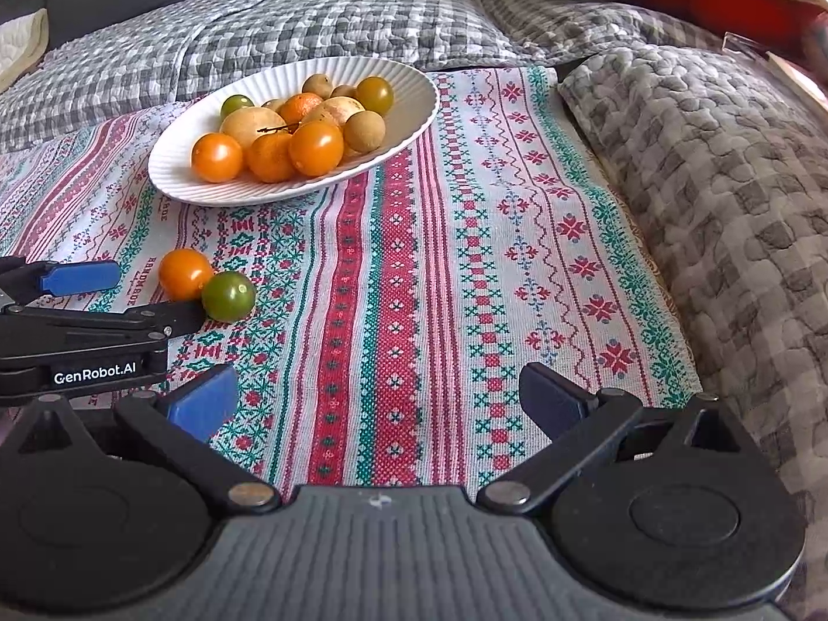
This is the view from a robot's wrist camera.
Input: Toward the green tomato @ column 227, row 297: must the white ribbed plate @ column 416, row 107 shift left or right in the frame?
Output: left
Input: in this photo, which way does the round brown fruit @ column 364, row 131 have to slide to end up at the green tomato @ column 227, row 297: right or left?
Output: left
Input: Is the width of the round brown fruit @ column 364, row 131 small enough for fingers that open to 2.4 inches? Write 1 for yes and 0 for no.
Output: 1
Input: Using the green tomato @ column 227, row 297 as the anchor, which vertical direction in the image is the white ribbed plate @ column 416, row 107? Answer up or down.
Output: up
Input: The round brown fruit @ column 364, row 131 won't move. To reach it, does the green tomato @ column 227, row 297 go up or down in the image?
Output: up
